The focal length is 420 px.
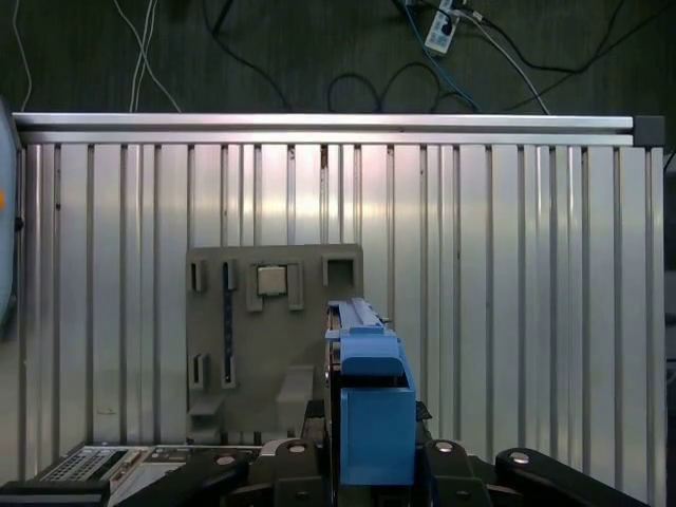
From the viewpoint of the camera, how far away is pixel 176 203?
1.643 ft

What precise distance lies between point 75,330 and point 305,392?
313mm

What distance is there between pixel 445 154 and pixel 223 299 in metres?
0.315

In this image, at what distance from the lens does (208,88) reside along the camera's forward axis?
4.405ft

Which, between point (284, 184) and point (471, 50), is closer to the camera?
point (284, 184)

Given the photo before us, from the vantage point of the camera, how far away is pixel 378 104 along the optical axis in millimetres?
1355

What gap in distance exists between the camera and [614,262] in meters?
0.511

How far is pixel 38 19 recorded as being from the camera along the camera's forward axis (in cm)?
134.7

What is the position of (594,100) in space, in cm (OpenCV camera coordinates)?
(85.6, -52.2, 137.3)

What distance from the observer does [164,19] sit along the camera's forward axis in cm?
134.8

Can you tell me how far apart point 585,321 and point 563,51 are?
1237 millimetres

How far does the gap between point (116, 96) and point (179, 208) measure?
109.0 centimetres

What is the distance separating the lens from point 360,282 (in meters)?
0.496

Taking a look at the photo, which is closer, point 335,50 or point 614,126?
point 614,126

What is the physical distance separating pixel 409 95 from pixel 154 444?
1.231 m

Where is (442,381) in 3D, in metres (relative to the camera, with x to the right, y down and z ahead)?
(0.128, 0.149, 0.504)

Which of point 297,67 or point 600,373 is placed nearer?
point 600,373

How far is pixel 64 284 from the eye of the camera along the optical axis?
497mm

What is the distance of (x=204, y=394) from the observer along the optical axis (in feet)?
1.588

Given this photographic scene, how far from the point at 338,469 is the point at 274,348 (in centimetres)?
38.3

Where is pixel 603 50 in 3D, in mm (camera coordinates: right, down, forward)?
(889, -691, 1375)
